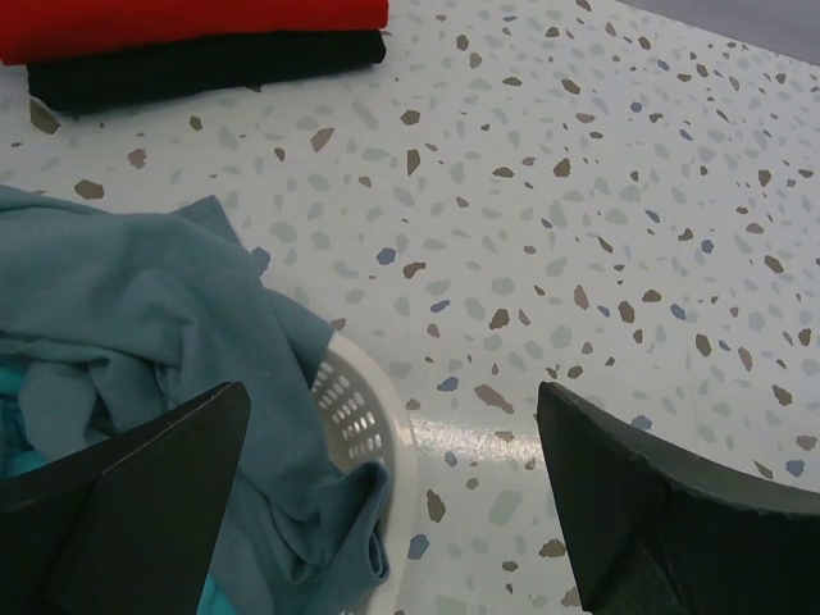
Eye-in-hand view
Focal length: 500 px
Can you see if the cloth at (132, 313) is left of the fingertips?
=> Yep
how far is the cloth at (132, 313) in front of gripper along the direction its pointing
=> 6.4 cm
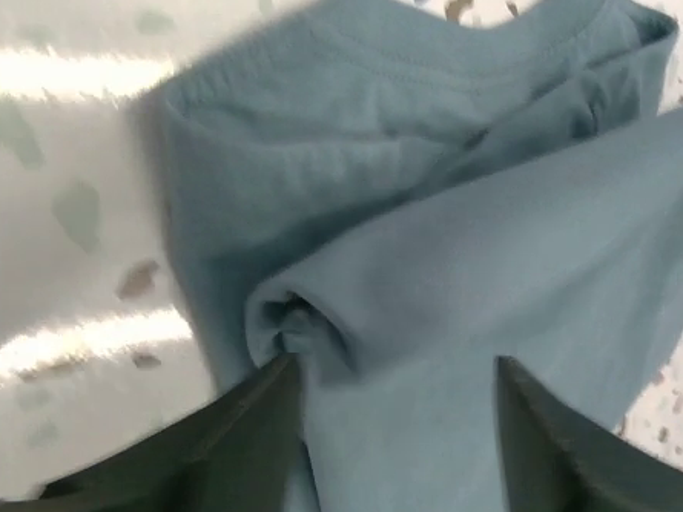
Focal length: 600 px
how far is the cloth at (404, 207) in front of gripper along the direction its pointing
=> 7.7 cm
